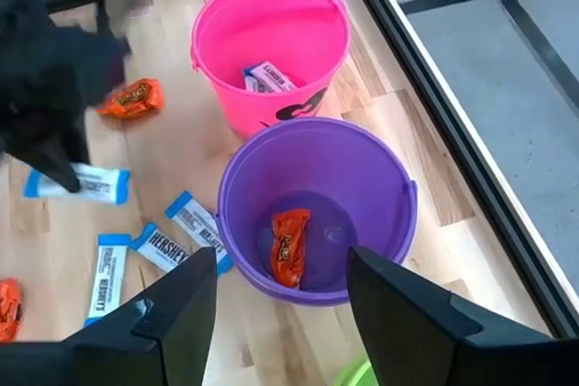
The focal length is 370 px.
Identify whether the purple basket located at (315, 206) is left or right of the gripper in the image.
right
Forward gap along the tool axis between gripper tips and the orange candy? Give it in cm. A rough figure will do.
23
How far forward is the purple basket, measured from the fingertips along where the gripper points? Give it in cm. A rough figure will do.
27
